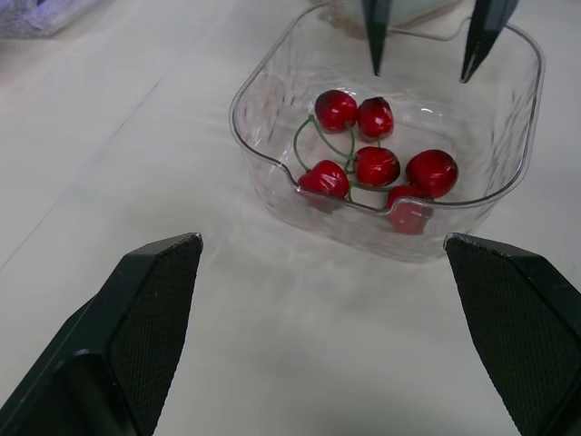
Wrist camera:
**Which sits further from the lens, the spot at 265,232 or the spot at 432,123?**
spot at 432,123

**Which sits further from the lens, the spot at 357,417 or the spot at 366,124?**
spot at 366,124

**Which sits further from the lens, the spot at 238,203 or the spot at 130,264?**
spot at 238,203

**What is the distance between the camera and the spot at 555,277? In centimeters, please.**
7

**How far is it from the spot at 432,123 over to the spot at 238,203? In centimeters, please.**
16

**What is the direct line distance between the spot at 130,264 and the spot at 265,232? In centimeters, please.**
17

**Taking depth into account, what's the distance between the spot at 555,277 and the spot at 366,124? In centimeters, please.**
21

